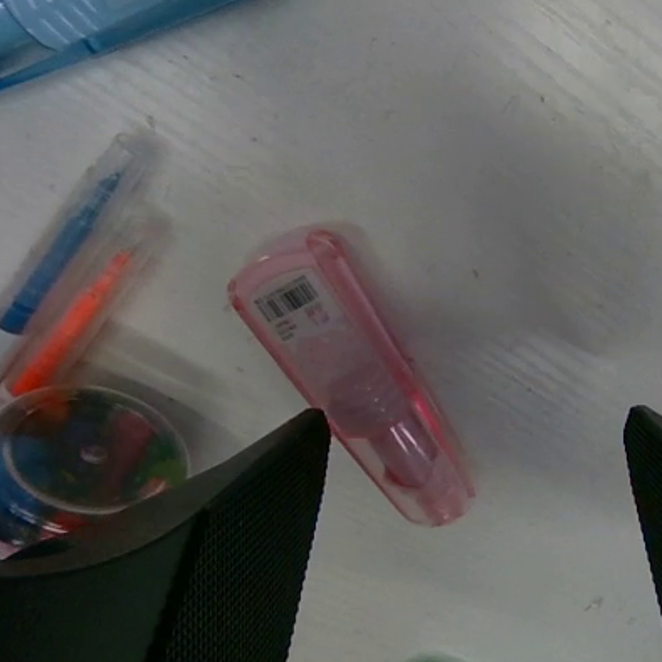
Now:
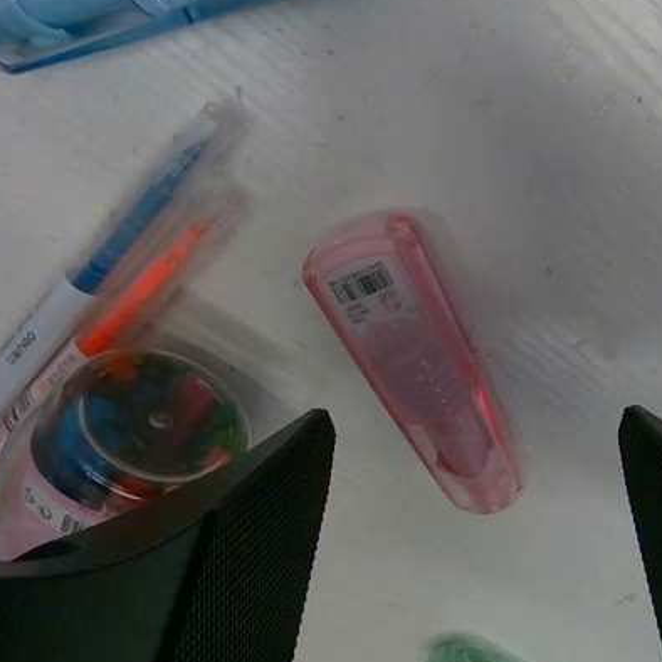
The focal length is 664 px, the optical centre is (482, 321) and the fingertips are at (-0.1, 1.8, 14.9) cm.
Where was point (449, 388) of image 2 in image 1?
[386, 397]
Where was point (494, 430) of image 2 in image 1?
[437, 439]
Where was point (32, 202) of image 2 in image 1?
out of view
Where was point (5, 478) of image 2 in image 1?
out of view
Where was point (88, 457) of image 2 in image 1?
[15, 497]
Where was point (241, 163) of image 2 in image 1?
[159, 191]
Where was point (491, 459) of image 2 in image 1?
[437, 468]
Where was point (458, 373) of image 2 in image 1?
[394, 382]
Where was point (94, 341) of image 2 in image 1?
[25, 382]
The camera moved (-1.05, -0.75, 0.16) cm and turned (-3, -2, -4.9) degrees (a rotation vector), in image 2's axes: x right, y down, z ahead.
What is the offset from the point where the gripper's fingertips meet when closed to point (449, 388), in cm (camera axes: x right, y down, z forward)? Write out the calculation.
Match in image 1: (386, 397)
Lens distortion: small
With the camera's turn undone = (386, 397) rotated by (3, 2, 4.9) degrees = (405, 354)
Disparity in x = 405 - 449 = -44 px
Pixels from centre = 405 - 482 = -77 px
Depth = (focal length × move right - pixels from centre × move ahead) / disparity = (664 × (-1.05) - (-77) × 0.16) / (-44) = (-697.2 - (-12.32)) / (-44) = -684.88 / (-44) = 15.6 cm
Right of the camera = (x - centre x) × depth / focal length = (449 - 482) × 15.6 / 664 = -0.8 cm
Down from the camera = (y - centre y) × depth / focal length = (388 - 321) × 15.6 / 664 = 1.6 cm
From the fingertips = (right, down, depth) - fingertips = (-0.8, 1.6, 15.6) - (-0.1, 1.8, 14.9) = (-0.7, -0.2, 0.7) cm
Between the fingers? maybe
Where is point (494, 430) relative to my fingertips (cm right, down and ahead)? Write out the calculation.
Match in image 1: (437, 439)
Lens distortion: small
With the camera's turn undone = (437, 439) rotated by (3, 2, 4.9) degrees = (452, 400)
Disparity in x = 452 - 494 = -42 px
Pixels from centre = 452 - 482 = -30 px
Depth = (focal length × move right - pixels from centre × move ahead) / disparity = (664 × (-1.05) - (-30) × 0.16) / (-42) = (-697.2 - (-4.8)) / (-42) = -692.4 / (-42) = 16.5 cm
Right of the camera = (x - centre x) × depth / focal length = (494 - 482) × 16.5 / 664 = 0.3 cm
Down from the camera = (y - centre y) × depth / focal length = (430 - 321) × 16.5 / 664 = 2.7 cm
From the fingertips = (right, down, depth) - fingertips = (0.3, 2.7, 16.5) - (-0.1, 1.8, 14.9) = (0.4, 0.9, 1.6) cm
Between the fingers? no
